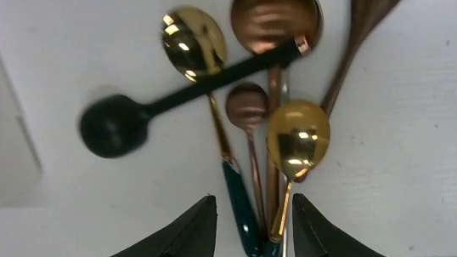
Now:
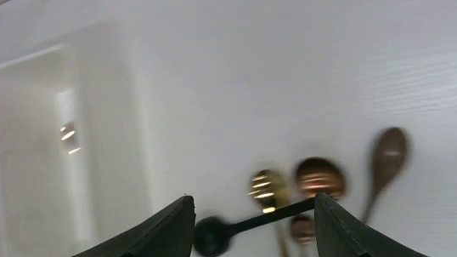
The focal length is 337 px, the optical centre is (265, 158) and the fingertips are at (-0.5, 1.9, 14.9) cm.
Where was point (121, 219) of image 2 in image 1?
out of view
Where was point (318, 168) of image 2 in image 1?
out of view
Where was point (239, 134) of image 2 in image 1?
out of view
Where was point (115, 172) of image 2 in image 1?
out of view
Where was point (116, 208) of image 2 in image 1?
out of view
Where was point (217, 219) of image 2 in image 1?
[122, 100]
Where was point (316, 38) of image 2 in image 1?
out of view
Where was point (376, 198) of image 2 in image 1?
[356, 51]
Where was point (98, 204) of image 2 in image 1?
out of view
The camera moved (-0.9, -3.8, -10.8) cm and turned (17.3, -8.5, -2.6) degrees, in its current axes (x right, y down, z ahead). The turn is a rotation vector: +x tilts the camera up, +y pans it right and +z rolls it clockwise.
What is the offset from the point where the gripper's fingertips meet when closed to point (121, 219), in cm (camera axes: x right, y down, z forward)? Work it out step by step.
In image 1: out of view, so can't triangulate
Depth ≈ 35.9 cm
Right of the camera ≈ -15.5 cm
Down from the camera ≈ 6.5 cm
From the fingertips = (right, down, depth) - fingertips = (-15.5, 6.5, 35.9) - (-0.5, 1.9, 14.9) = (-15.0, 4.6, 21.0) cm
Would closing now pinch that exact spot? no
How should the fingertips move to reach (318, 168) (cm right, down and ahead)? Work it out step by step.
In image 1: out of view, so can't triangulate
Depth ≈ 30.3 cm
Right of the camera = (x - centre x) * depth / focal length = (318 - 265) * 30.3 / 337 = 4.8 cm
Down from the camera = (y - centre y) * depth / focal length = (168 - 158) * 30.3 / 337 = 0.9 cm
From the fingertips = (right, down, depth) - fingertips = (4.8, 0.9, 30.3) - (-0.5, 1.9, 14.9) = (5.3, -1.0, 15.4) cm
Would closing now pinch that exact spot? no
